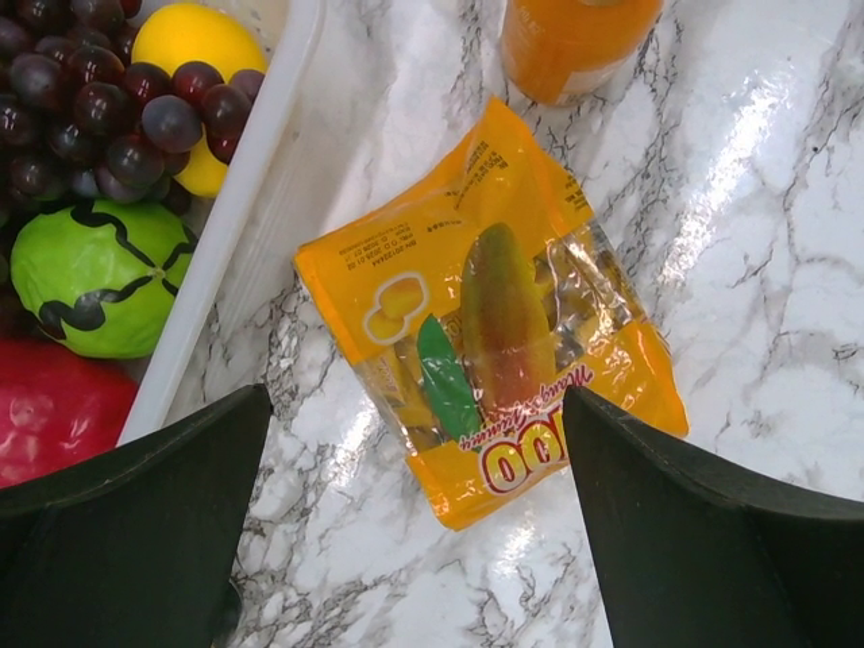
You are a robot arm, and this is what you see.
With a gradient filter shading the upper part of the frame, which of the lemon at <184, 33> or the green fruit at <100, 266> receives heavier shading?
the lemon
Which way would a fan aimed from the green fruit at <100, 266> at the small orange juice bottle at <562, 46> push the air, left or right as seen by the camera?
right
If paper is unrolled rightward across the image from beyond both, which of the lemon or the small orange juice bottle at <562, 46> vanishes under it first?
the lemon
